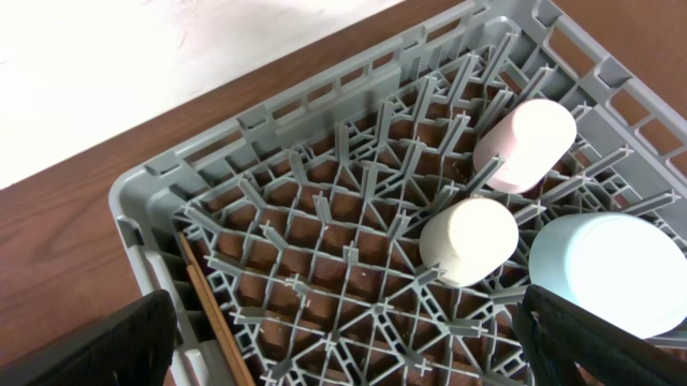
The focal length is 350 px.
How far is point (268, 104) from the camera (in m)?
0.340
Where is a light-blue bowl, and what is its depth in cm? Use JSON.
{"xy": [612, 269], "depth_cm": 27.3}
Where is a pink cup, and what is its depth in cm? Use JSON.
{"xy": [526, 140], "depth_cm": 31.0}
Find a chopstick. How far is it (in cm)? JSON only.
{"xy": [216, 323], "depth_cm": 33.8}
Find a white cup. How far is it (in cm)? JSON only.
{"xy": [469, 241], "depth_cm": 27.8}
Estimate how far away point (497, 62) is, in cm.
41.9
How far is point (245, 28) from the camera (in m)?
0.413
